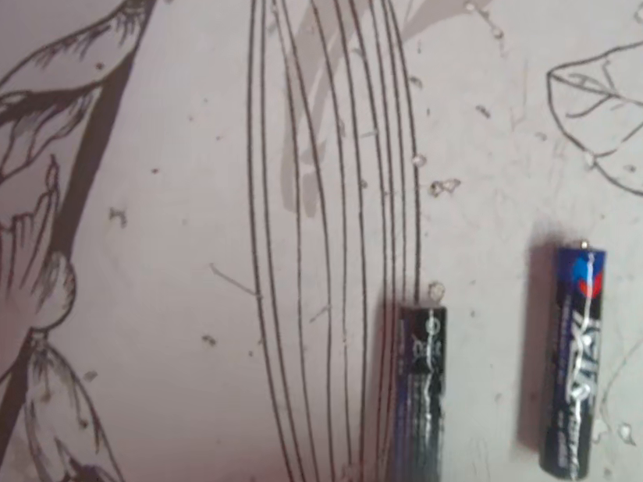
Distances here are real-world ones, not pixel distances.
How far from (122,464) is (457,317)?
7.7 centimetres

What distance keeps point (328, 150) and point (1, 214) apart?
0.229 feet

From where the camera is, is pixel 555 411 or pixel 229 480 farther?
pixel 229 480

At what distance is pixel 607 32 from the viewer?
98 mm

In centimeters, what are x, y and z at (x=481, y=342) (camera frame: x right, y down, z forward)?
(3.4, 2.0, 10.7)

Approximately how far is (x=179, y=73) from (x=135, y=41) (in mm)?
11

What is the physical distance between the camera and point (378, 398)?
0.367 ft

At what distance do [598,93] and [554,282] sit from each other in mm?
38

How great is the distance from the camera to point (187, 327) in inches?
4.65

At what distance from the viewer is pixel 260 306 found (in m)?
0.115

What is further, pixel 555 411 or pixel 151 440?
pixel 151 440

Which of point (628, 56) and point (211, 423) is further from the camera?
point (211, 423)

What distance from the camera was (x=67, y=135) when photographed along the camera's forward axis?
12.0 centimetres

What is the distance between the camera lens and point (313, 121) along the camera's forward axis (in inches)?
4.35

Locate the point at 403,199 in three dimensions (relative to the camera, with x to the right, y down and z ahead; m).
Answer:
(0.017, -0.008, 0.108)

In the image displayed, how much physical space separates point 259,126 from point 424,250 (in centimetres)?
4.2

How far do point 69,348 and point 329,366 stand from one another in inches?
2.16

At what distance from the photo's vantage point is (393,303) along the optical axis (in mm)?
110

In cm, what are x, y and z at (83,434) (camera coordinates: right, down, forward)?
(-4.9, 3.8, 12.4)

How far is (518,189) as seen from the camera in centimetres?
10.4

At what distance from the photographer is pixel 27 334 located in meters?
0.124
